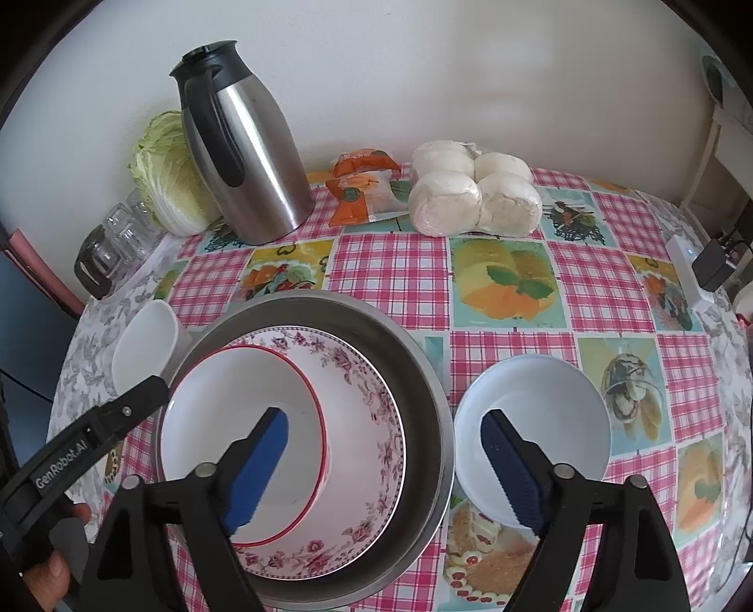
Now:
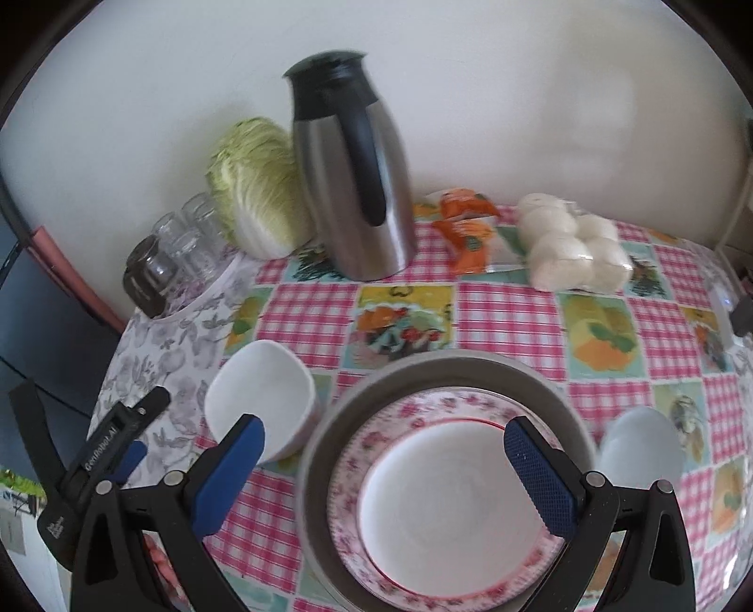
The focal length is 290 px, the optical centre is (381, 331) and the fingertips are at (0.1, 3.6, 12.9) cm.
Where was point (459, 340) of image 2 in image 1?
[328, 289]
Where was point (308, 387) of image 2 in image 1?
[174, 337]
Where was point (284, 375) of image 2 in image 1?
[161, 329]
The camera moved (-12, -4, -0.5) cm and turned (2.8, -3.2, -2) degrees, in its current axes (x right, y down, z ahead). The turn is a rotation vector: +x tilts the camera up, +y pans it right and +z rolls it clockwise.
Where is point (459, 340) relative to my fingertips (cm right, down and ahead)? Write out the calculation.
In image 1: (328, 289)
Lens distortion: small
Corrected for the turn = (328, 289) rotated by (-2.8, 3.2, 2) degrees = (346, 302)
Disparity in x = 346 - 459 = -113 px
Pixels from centre = 346 - 381 = -35 px
Depth = (focal length × move right - pixels from centre × move ahead) / disparity = (290 × (-12) - (-35) × (-0.5)) / (-113) = (-3480 - 17.5) / (-113) = -3497.5 / (-113) = 31.0 cm
Right of the camera ≈ 8.5 cm
Down from the camera ≈ 0.9 cm
Offset = (right, down, depth) - fingertips = (8.5, 0.9, 31.0) - (0.1, 3.6, 12.9) = (8.4, -2.7, 18.1) cm
Between the fingers? no
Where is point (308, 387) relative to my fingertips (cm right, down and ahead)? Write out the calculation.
In image 1: (174, 337)
Lens distortion: too large to triangulate
Estimated depth ≈ 23.6 cm
Right of the camera ≈ -6.2 cm
Down from the camera ≈ 4.7 cm
Offset = (right, down, depth) - fingertips = (-6.2, 4.7, 23.6) - (0.1, 3.6, 12.9) = (-6.3, 1.1, 10.7) cm
Between the fingers? no
